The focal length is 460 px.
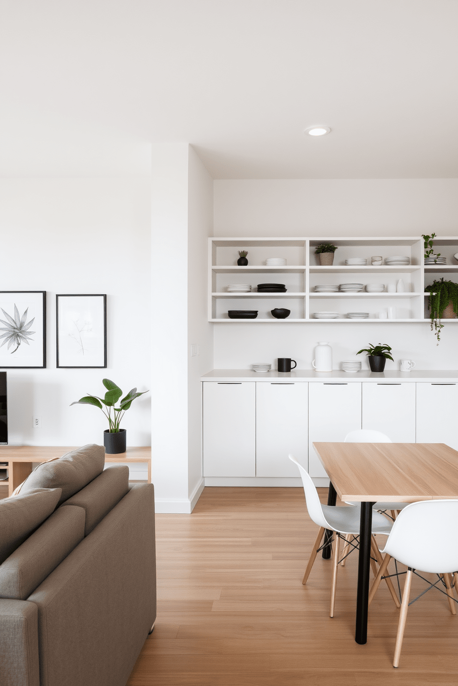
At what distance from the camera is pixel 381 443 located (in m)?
2.75

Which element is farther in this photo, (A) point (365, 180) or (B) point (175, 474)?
(A) point (365, 180)

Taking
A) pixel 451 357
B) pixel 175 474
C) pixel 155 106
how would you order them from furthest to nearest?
pixel 451 357
pixel 175 474
pixel 155 106

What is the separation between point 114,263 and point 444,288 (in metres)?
3.04

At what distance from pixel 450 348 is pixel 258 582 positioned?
10.0 feet

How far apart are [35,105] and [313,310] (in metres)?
2.89

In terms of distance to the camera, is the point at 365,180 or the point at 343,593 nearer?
the point at 343,593

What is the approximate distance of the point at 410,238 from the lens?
4.16 meters

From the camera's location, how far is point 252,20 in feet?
6.92

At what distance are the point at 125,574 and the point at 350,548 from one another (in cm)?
172

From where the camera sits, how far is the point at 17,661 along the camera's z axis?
3.56 feet

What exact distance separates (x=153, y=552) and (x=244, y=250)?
3.18m

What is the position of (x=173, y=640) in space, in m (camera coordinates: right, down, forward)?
(-0.25, 1.33, 2.07)

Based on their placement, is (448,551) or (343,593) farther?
(343,593)

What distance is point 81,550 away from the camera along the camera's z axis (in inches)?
56.7

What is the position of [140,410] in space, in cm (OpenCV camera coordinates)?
(-84, 63, 435)

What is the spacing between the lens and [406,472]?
2.20 m

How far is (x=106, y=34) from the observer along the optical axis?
2215mm

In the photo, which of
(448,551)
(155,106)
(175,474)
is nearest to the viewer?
(448,551)

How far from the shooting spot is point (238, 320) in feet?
14.1

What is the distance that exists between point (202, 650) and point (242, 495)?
195cm

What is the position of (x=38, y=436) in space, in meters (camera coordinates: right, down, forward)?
(-1.81, 0.89, 4.39)

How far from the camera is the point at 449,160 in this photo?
3984mm
